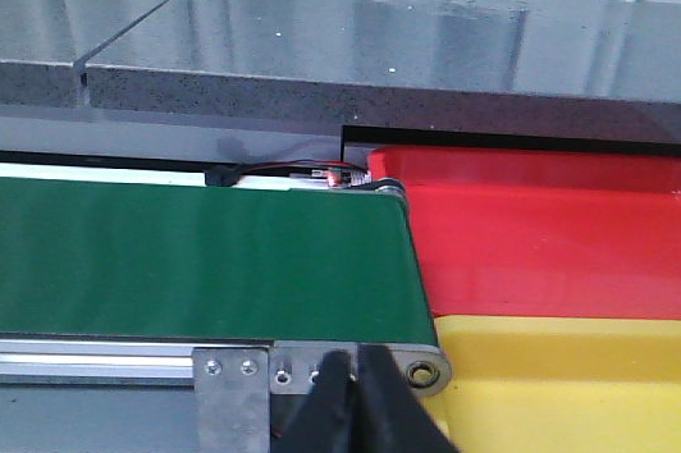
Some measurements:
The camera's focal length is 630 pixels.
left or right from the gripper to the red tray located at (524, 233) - Right
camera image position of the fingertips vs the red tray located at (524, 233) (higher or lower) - Lower
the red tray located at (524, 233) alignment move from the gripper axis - Right 6 inches, then down 5 inches
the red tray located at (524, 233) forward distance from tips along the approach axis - 15 inches
